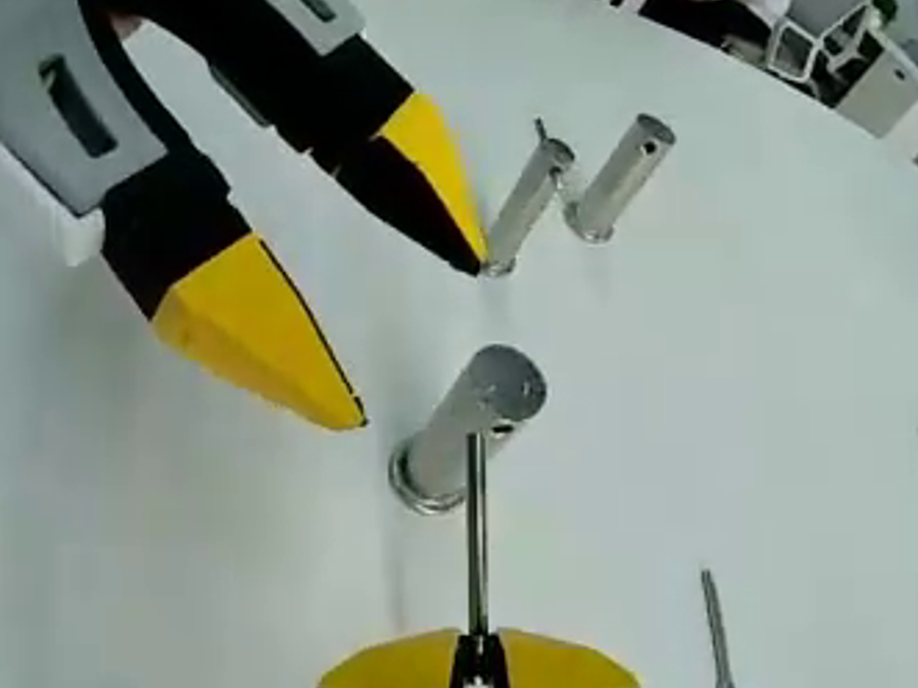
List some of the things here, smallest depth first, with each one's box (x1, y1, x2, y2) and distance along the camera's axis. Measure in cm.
silver metal cylinder: [388, 344, 546, 513]; 13.0 cm
silver metal cylinder: [483, 122, 574, 277]; 18.7 cm
silver metal cylinder: [563, 114, 674, 244]; 25.8 cm

